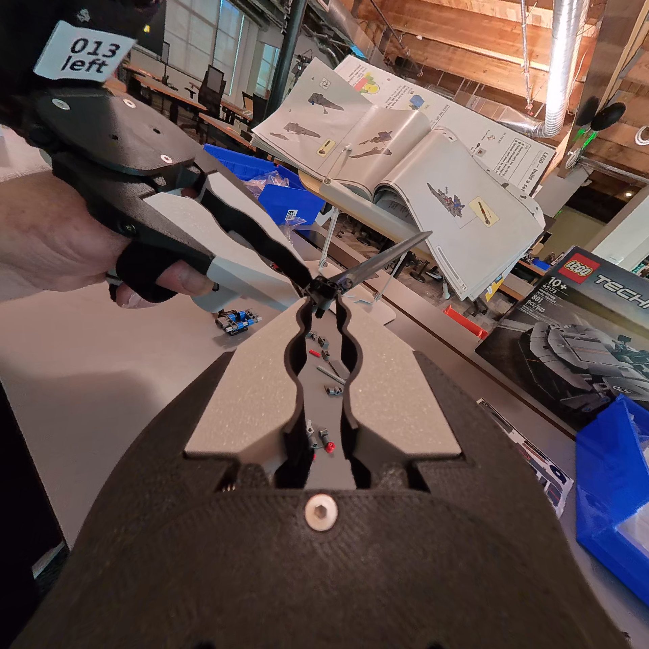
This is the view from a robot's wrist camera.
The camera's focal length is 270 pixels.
[request] What's the distance from my viewpoint to the surface at 205,275, in millimeters?
[reply] 145
[request] Measure how far the surface at 325,10 and the surface at 362,196 are from each other. In millimeters, please.
[reply] 6340
[request] What's the distance to the surface at 410,287 from the camera position, in millimeters?
[reply] 3423
